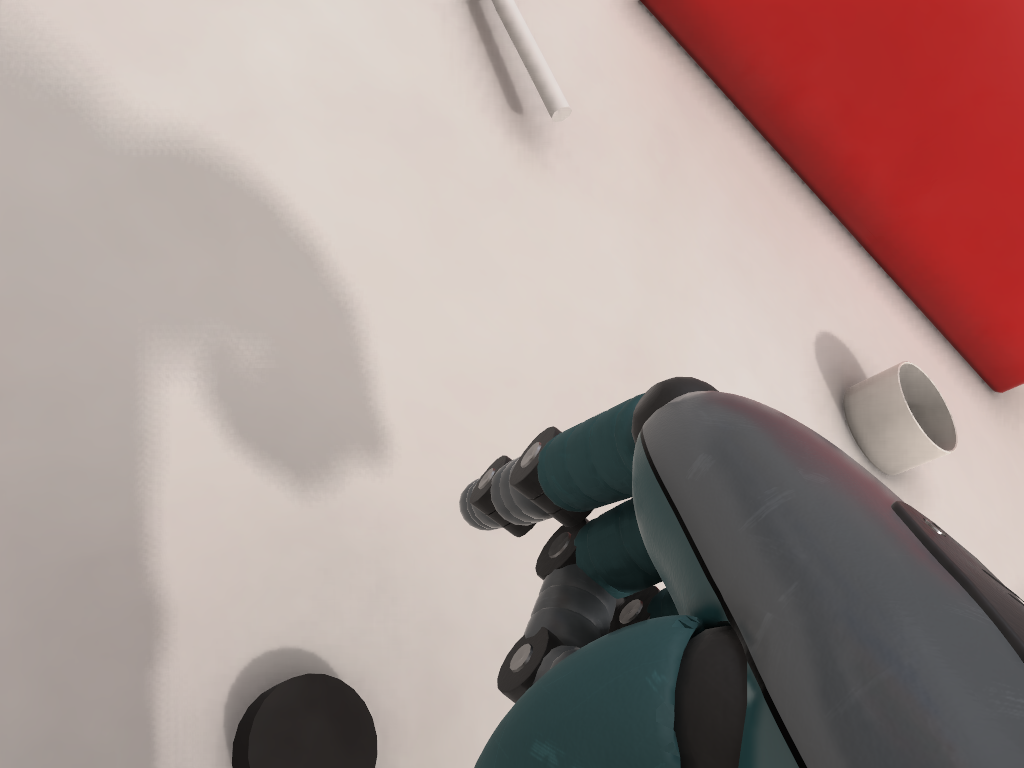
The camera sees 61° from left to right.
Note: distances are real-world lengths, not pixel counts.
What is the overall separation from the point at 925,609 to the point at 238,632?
6.88 inches

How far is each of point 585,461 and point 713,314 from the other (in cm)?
30.1

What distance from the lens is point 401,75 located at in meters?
0.36

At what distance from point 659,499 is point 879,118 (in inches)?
20.80

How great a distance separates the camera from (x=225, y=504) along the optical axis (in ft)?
0.75

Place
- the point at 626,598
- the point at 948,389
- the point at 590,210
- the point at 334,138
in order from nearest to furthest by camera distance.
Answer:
1. the point at 626,598
2. the point at 334,138
3. the point at 590,210
4. the point at 948,389

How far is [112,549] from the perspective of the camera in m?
0.21

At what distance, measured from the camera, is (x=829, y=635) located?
86 mm

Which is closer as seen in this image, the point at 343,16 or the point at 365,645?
the point at 365,645

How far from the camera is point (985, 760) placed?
71mm

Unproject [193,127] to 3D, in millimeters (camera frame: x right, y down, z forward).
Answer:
(-103, -83, 278)

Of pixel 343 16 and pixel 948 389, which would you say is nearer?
pixel 343 16

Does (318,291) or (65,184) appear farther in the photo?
(318,291)

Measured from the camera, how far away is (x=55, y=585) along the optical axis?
0.20 meters

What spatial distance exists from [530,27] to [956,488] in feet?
1.25

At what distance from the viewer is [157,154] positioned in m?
0.27

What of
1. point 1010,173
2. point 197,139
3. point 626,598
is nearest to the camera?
point 626,598

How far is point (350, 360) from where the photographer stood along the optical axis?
27.8 cm

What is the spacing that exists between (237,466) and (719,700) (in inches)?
6.88

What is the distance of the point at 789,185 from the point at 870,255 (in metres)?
0.09

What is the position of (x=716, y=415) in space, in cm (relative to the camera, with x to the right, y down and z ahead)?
(3.0, 0.5, 12.6)

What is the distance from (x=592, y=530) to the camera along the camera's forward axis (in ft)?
0.58

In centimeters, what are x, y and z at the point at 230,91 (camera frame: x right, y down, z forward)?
(-9.6, -10.0, 29.6)
